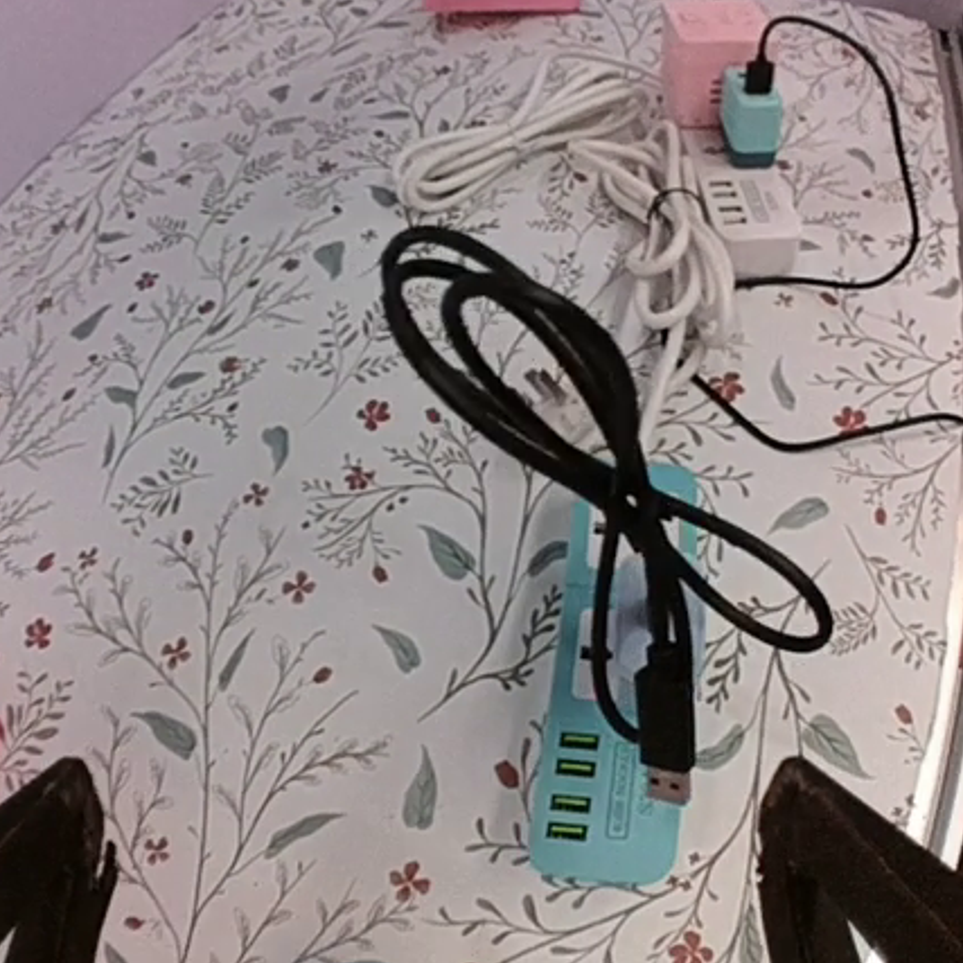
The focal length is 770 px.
Query: Find the left/right offset of the teal power strip seen at (598, 831) relative to the tips of the gripper. (in cm) A rough figure will do.
Result: Right by 5 cm.
Query: Distance from the jaw tips to the teal power strip seen at (598, 831) along the approach axis in cm? A rough figure will do.
Result: Approximately 8 cm.
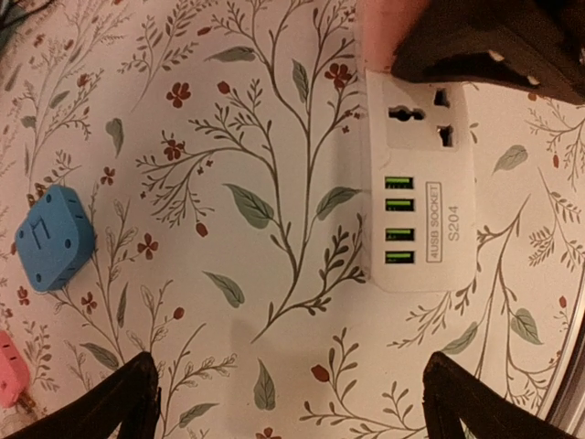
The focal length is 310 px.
Query: Find the left/right offset of the adapter seen at (419, 235) relative to the tips of the gripper. (in cm) A rough figure will do.
Result: Right by 5 cm.
Query: Distance from the jaw tips to the blue plug seen at (56, 238) along the approach axis in cm? A rough figure will do.
Result: Approximately 8 cm.
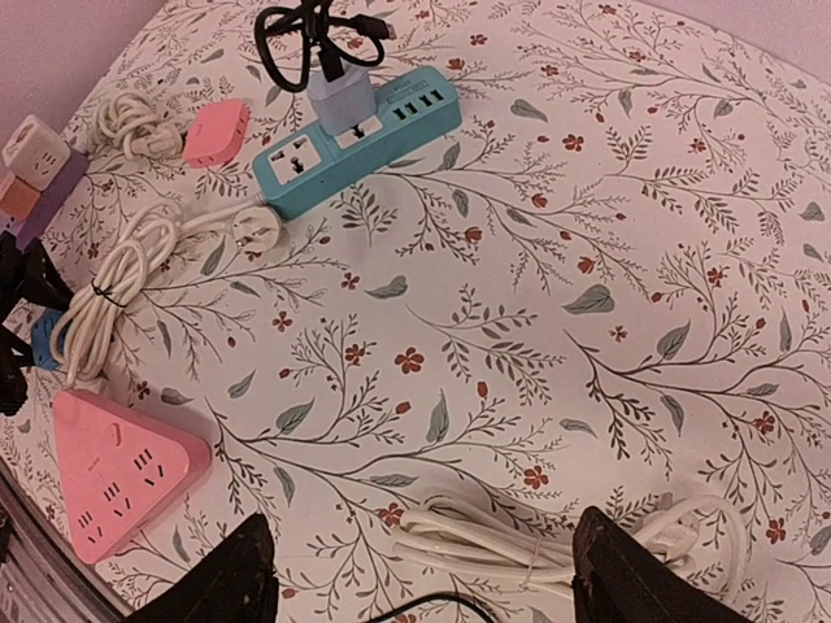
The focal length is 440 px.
Query: Find the left/right offset of the power strip seen at (313, 165) relative to the tips of the gripper. (in cm) A rough figure will do.
Result: Left by 7 cm.
Query: Distance from the jaw tips to the power strip seen at (313, 165) along the approach axis in cm? A rough figure will do.
Result: Approximately 24 cm.
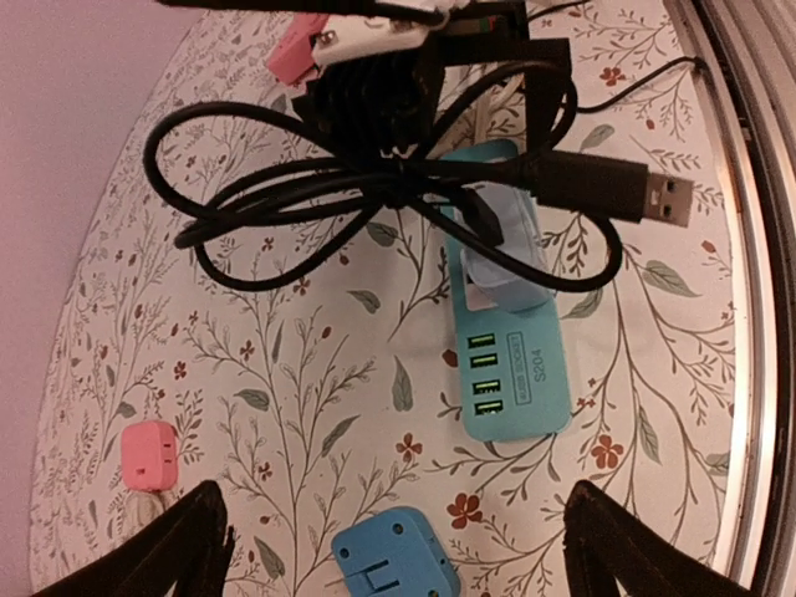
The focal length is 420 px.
Query: Find the left/right offset of the pink cube seen at (151, 440) relative to the tips of the gripper. (in cm) A rough figure will do.
Result: Left by 19 cm.
Query: Distance from the jaw tips to the pink cube seen at (151, 440) along the approach axis in cm? A rough figure will do.
Result: Approximately 15 cm.
